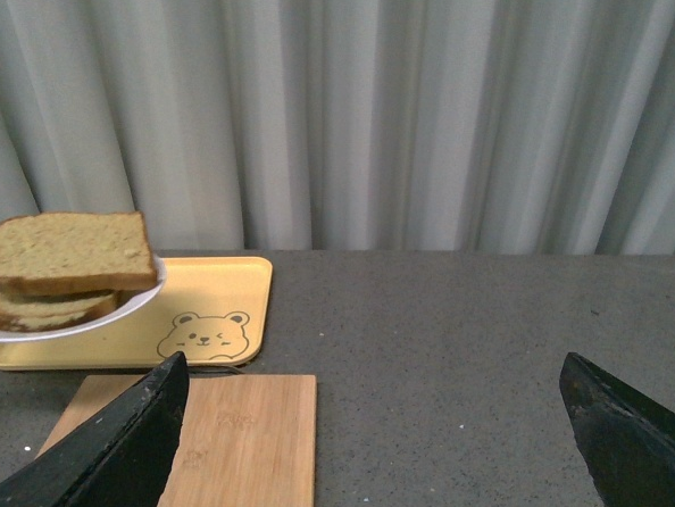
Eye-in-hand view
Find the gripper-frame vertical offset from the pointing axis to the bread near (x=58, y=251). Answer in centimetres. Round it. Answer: 14 down
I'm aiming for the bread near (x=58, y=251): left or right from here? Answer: left
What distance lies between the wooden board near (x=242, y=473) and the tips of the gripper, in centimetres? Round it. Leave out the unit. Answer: 32
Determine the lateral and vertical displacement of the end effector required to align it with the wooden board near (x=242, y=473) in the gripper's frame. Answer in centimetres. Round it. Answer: 8 left and 26 down
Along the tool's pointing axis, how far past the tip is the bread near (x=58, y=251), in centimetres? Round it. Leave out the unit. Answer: 30
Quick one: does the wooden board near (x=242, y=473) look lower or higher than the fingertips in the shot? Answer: lower
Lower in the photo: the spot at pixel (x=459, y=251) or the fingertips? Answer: the fingertips
